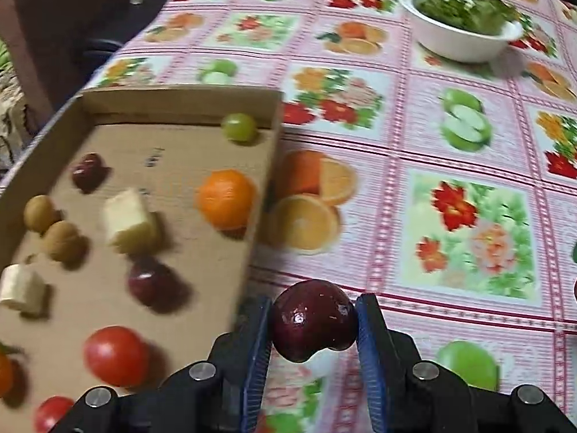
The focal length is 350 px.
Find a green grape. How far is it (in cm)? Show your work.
Pixel: (239, 127)
Opposite edges: (222, 129), (258, 129)
Size in the image = 258 − 222 = 36 px
Real size ≈ 2.8 cm
Distance from the camera = focal length × real size / size in the image = 350 × 2.8 / 36 = 27.2 cm
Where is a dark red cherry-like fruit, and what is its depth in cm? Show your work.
Pixel: (312, 325)
Opposite edges: (301, 282), (321, 350)
Size in the image = √((321 − 301)² + (350 − 282)²) = 71 px
Real size ≈ 2.3 cm
Distance from the camera = focal length × real size / size in the image = 350 × 2.3 / 71 = 11.3 cm
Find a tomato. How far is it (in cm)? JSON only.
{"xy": [116, 356], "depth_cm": 13.9}
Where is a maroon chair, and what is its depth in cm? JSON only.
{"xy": [44, 10], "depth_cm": 81.9}
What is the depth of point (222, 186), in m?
0.200
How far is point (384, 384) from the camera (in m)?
0.077
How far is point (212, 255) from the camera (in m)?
0.207
